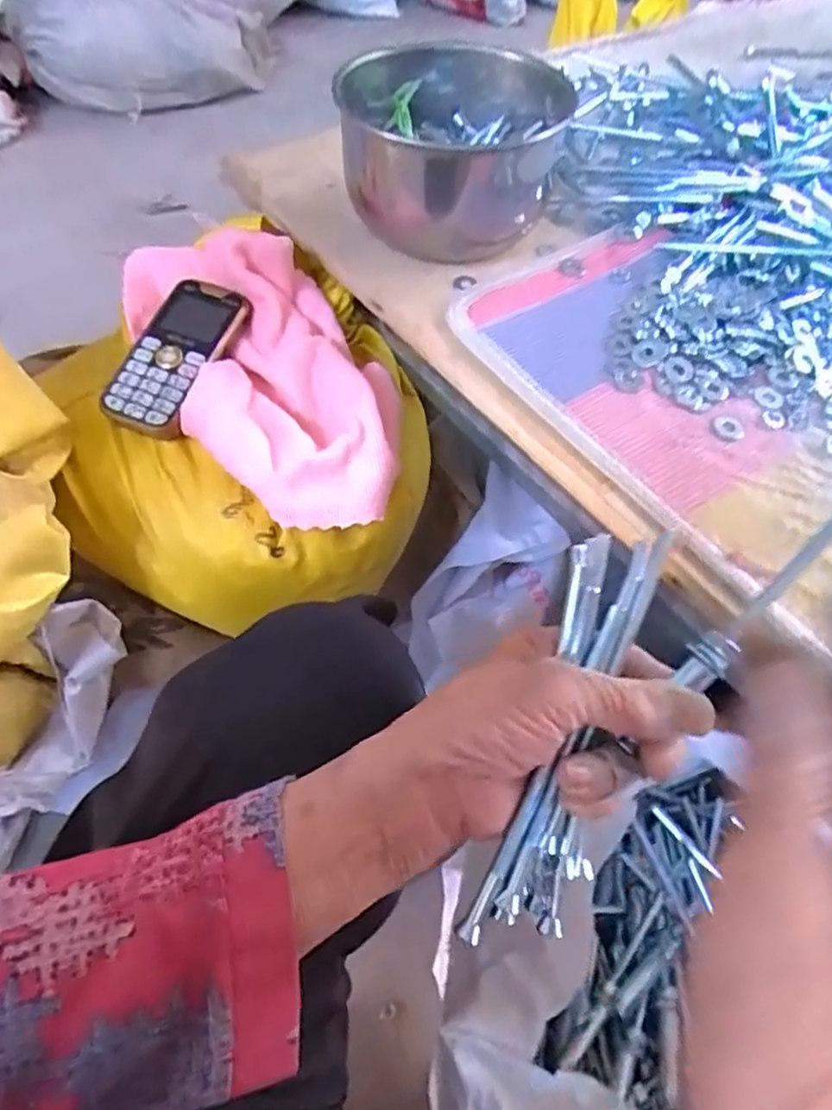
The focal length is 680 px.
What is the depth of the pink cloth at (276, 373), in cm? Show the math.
Edge pixels: (153, 246), (364, 525)
Physical size parallel to the image plane ≈ 24.7 cm
Apparent size = √((364 − 153)² + (525 − 246)²) = 350 px
Distance = focal length × physical size ÷ apparent size = 680 × 24.7 ÷ 350 = 48.0 cm
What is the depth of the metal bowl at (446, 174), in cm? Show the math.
Edge pixels: (335, 103), (577, 103)
Physical size parallel to the image plane ≈ 18.5 cm
Apparent size = 577 − 335 = 242 px
Distance = focal length × physical size ÷ apparent size = 680 × 18.5 ÷ 242 = 52.0 cm
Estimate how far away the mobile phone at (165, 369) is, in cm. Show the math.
Edge pixels: (217, 287), (133, 429)
Physical size parallel to the image plane ≈ 11.9 cm
Apparent size = √((217 − 133)² + (429 − 287)²) = 165 px
Distance = focal length × physical size ÷ apparent size = 680 × 11.9 ÷ 165 = 49.0 cm
